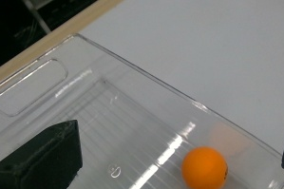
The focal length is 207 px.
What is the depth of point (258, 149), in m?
0.215
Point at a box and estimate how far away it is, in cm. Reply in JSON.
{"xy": [33, 87], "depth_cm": 30.8}
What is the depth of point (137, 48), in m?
0.332
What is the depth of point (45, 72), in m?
0.316
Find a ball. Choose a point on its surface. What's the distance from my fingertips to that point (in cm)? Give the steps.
Where the fingertips would meet: pixel (181, 127), depth ~ 11.4 cm
Ball: pixel (204, 169), depth ~ 16.8 cm
Ahead = object depth - fingertip depth = 16.8 - 11.4 = 5.4 cm
Right of the fingertips ~ 2.4 cm
Down from the fingertips ~ 3.8 cm
Straight-line distance = sqrt(ahead**2 + right**2 + down**2) = sqrt(5.4**2 + 2.4**2 + 3.8**2) = 7.0 cm
